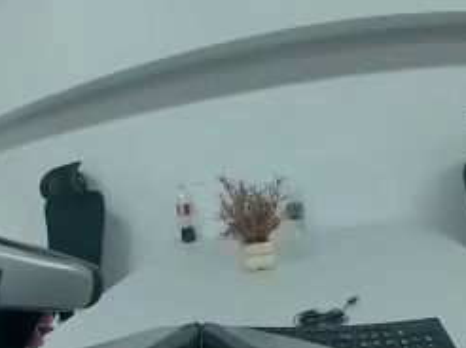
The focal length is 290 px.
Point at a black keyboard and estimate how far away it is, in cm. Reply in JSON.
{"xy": [417, 345], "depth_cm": 33.7}
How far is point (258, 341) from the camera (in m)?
0.097
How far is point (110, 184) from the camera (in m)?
1.318
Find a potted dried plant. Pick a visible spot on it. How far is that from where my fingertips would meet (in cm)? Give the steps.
Where the fingertips would meet: pixel (185, 326), depth ≈ 10.7 cm
Potted dried plant: pixel (249, 210), depth ≈ 76.6 cm
Forward = object depth - fingertip depth = 76.6 - 10.7 = 65.9 cm
Right of the fingertips ≈ 12.9 cm
Down from the fingertips ≈ -0.2 cm
Straight-line distance = √(forward² + right² + down²) = √(65.9² + 12.9² + (-0.2)²) = 67.2 cm
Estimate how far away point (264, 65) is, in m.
1.043
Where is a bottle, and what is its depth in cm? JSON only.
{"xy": [186, 212], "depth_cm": 116.3}
